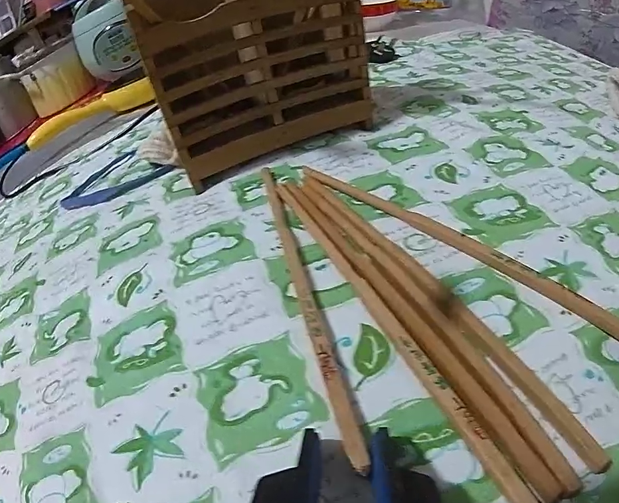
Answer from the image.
[INFO] shallower of pixel (277, 176) and the tablecloth at (226, 312): The tablecloth at (226, 312).
[INFO] pixel (307, 466) depth from viewpoint: 4 inches.
[INFO] extra depth of pixel (51, 235) over pixel (454, 266): 4 inches.
[INFO] Euclidean distance the tablecloth at (226, 312) to pixel (307, 466): 4 inches.
[INFO] depth reading for pixel (101, 265): 9 inches.
[INFO] real distance pixel (613, 222) to pixel (572, 145): 4 inches.
[INFO] pixel (572, 145) depth from viewpoint: 9 inches.
[INFO] viewer distance to pixel (613, 222): 7 inches.
